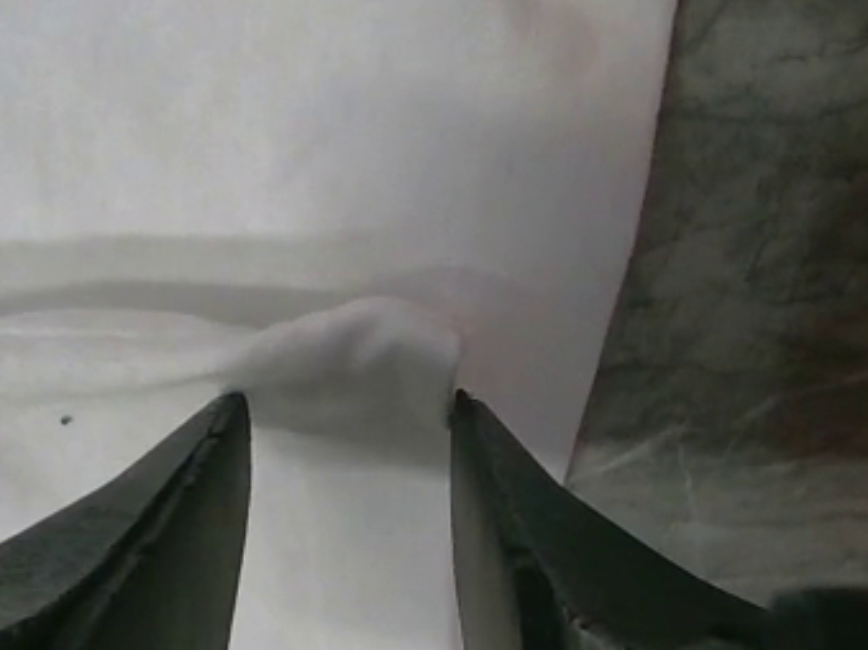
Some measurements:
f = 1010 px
So how far away from us is the raised pleat at [357, 341] in this picture? [cm]
15.1
